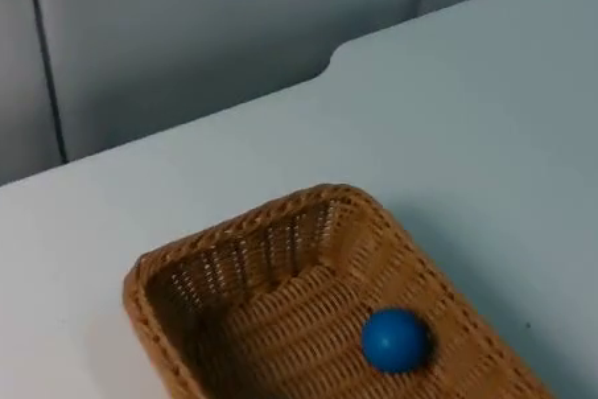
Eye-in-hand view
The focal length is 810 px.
> To bring the ball over to the basket at [226, 238], does the robot need to move it down or up in the image?
Up.
> Across the image, toward the ball, which way does the basket at [226, 238] need to go? Left or right?
Right.
> Robot gripper fingers open to 20 millimeters: is the ball too wide to fit between them?
Yes.
